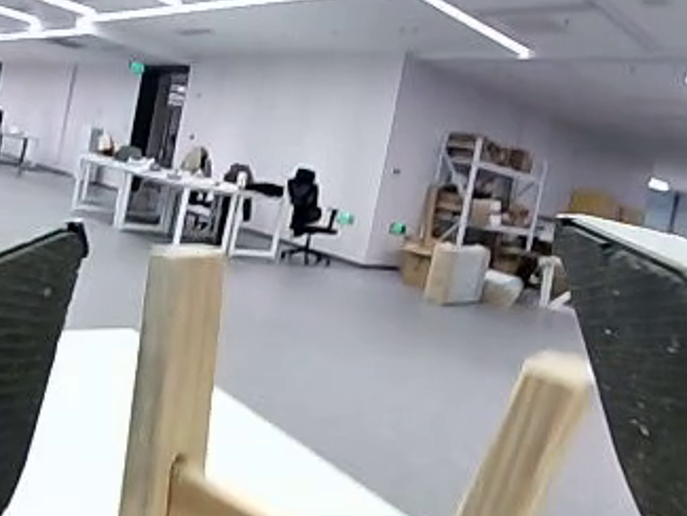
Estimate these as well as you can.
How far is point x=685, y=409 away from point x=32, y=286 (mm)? Approx. 78 millimetres
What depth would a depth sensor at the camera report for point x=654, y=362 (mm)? Approx. 76 millimetres
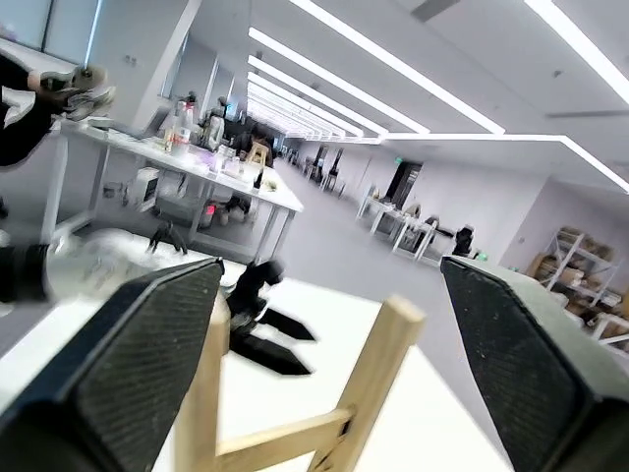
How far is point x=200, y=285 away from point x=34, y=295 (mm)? Approx. 346 millimetres
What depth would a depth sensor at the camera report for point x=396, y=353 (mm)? Approx. 216 millimetres
